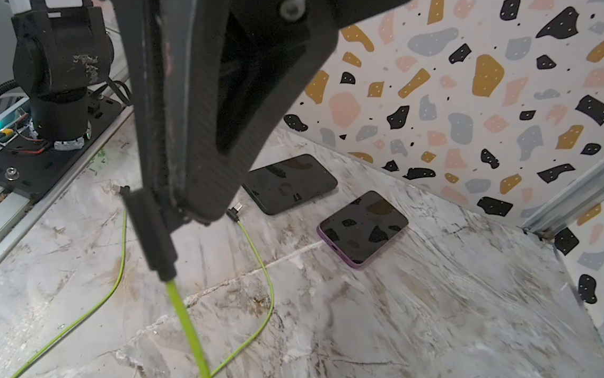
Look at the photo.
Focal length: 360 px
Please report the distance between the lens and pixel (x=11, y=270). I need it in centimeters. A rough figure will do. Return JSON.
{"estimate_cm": 27}

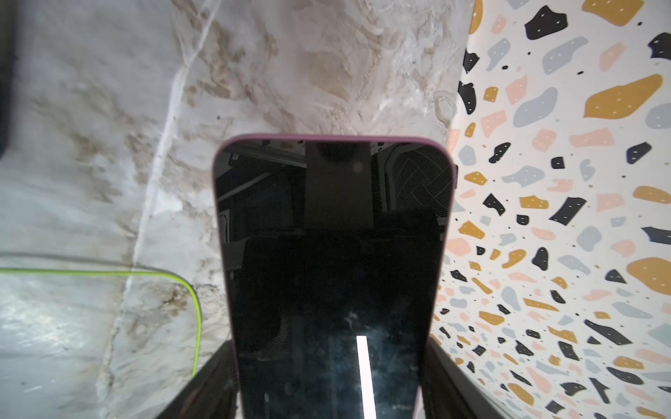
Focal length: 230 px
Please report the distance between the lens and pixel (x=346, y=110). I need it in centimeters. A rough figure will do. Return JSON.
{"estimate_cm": 24}

